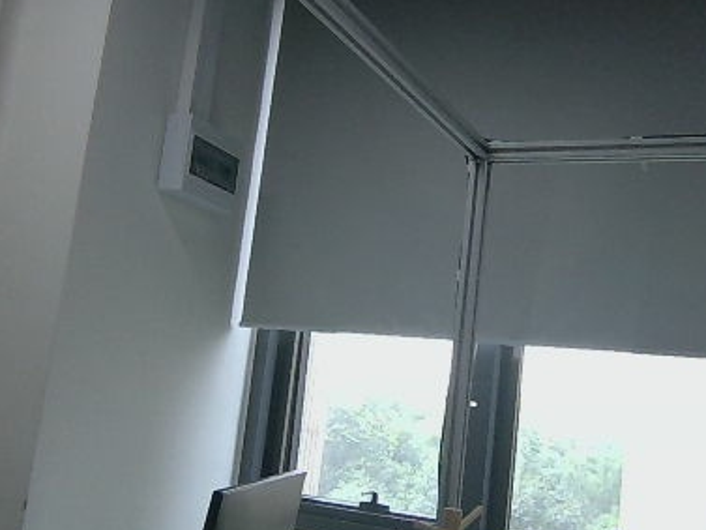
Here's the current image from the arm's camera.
Q1. Is the surface at (210,6) at less than 7 m from the camera?
A1. Yes

Q2. Is the surface at (635,223) at less than 6.1 m from the camera?
A2. Yes

Q3. Is the surface at (77,152) at less than 1.4 m from the camera?
A3. No

Q4. Is the surface at (530,2) at less than 3.6 m from the camera?
A4. Yes

Q5. Is the surface at (182,388) at less than 6 m from the camera?
A5. Yes

Q6. Is the surface at (375,203) at less than 1.2 m from the camera?
A6. No

Q7. What's the distance from my viewpoint to the surface at (45,287), in metres? Roughly is fine.
A7. 2.3

Q8. The surface at (45,287) is how far from the surface at (635,223), in metres? Roughly is fine.
A8. 1.7

